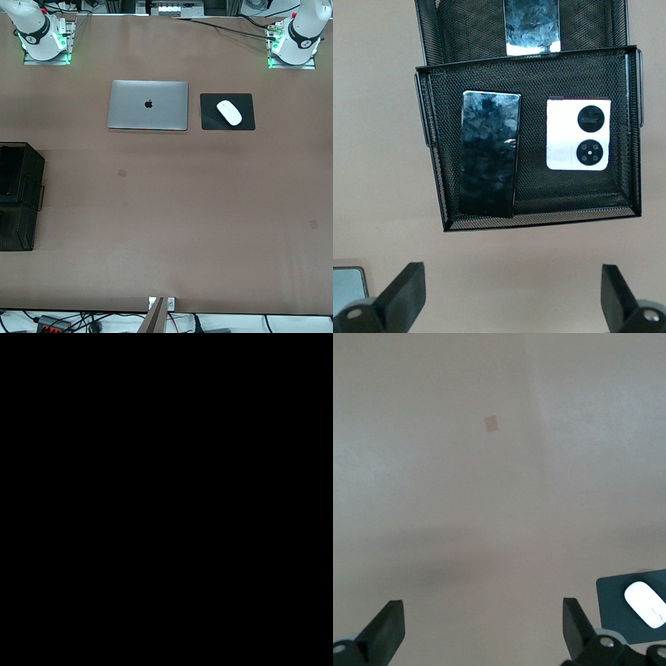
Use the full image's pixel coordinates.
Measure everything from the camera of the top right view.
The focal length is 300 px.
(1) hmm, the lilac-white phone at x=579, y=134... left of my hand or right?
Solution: right
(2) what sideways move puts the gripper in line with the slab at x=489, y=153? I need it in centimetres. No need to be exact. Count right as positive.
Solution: -4
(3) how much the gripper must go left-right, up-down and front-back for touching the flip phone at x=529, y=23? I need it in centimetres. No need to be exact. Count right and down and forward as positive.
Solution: [1, -22, 27]
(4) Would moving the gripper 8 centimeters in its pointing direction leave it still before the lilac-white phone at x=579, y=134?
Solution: yes
